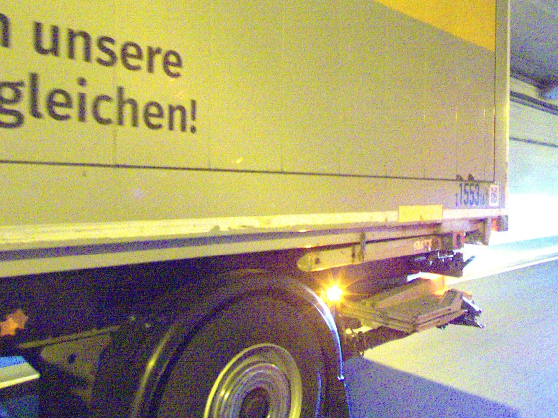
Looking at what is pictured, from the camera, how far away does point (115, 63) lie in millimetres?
1679

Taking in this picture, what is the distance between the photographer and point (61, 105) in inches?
58.6

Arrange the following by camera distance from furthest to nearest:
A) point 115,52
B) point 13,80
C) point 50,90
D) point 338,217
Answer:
point 338,217 → point 115,52 → point 50,90 → point 13,80

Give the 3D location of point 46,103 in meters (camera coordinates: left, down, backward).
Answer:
(0.71, -0.31, -1.44)

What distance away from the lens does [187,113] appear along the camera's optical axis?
5.83 feet

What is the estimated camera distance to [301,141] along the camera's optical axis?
2325 mm

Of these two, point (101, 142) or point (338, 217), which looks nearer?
point (101, 142)

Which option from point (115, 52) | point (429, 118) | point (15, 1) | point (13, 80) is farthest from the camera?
point (429, 118)

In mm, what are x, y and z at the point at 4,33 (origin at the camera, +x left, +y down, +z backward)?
(814, -502, -1385)

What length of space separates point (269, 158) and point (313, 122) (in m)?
0.42

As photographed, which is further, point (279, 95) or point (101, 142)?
point (279, 95)

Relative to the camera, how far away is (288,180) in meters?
2.28

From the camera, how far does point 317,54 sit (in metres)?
2.36

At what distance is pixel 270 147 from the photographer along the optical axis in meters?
2.15

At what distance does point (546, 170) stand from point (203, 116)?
15319 millimetres

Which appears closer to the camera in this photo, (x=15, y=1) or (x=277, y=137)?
(x=15, y=1)

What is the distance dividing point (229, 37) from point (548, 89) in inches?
589

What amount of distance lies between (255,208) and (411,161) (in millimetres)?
1308

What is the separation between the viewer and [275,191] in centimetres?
216

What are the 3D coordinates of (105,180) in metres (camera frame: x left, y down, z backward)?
(0.56, -0.09, -1.55)

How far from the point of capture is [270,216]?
230 centimetres

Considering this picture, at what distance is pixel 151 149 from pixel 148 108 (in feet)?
0.46

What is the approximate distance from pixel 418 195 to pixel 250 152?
1392 millimetres
